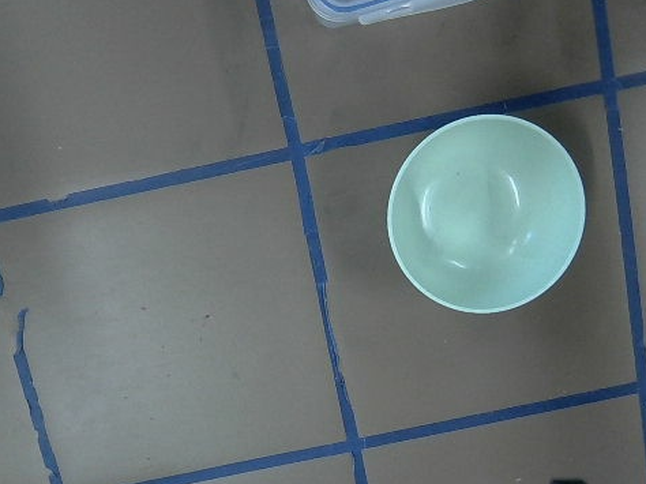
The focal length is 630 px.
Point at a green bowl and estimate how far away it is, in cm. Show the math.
Pixel: (485, 206)
Opposite edges: (485, 115), (485, 312)
Apparent span = 312 - 115 = 197 px
Real span ≈ 13.7 cm
Distance from the camera = focal length * real span / apparent span = 630 * 13.7 / 197 = 43.8 cm
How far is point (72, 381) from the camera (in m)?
0.506
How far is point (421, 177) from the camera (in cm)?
46.9
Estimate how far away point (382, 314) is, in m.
0.501
